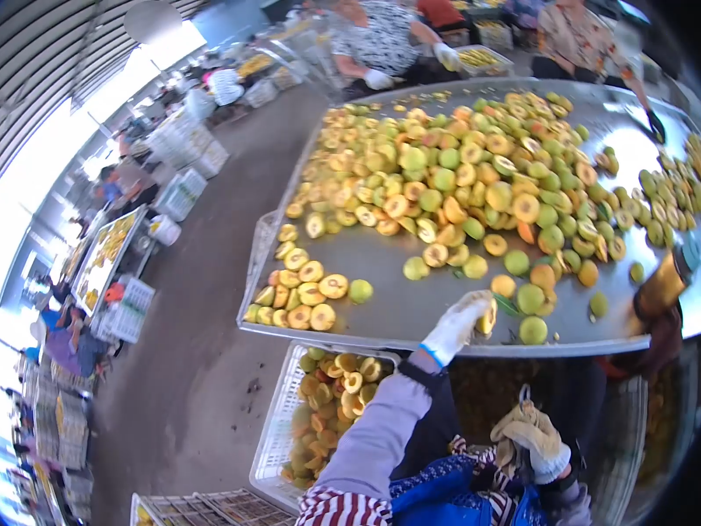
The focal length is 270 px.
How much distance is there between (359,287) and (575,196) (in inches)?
24.00

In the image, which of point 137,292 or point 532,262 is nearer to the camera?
point 532,262

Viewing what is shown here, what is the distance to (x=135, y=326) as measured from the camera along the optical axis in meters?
1.670

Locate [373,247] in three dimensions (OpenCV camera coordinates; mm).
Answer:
(65, -43, 743)

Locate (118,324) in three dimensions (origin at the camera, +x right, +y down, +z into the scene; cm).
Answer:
(-185.3, 50.8, 151.8)

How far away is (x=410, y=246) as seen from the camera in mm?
701

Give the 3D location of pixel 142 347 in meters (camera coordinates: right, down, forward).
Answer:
(-1.639, 0.692, 1.590)

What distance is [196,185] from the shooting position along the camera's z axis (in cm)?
234.4

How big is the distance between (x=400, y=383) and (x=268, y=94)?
160.69 inches

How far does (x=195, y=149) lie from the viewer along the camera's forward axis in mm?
2249

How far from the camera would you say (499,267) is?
56.0 centimetres

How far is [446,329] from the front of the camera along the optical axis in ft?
1.245

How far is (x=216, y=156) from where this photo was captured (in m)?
2.469

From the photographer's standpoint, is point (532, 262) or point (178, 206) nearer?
point (532, 262)

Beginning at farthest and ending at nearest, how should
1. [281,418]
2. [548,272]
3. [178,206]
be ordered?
[178,206], [281,418], [548,272]

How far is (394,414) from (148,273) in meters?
2.799

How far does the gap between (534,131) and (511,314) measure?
538 millimetres

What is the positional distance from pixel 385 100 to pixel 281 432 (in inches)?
56.28

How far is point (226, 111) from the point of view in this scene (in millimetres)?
3850

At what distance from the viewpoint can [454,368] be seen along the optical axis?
0.751 metres

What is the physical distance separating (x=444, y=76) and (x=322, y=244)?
1.123m

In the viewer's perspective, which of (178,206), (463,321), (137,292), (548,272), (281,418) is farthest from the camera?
(178,206)

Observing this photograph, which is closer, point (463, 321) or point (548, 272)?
point (463, 321)
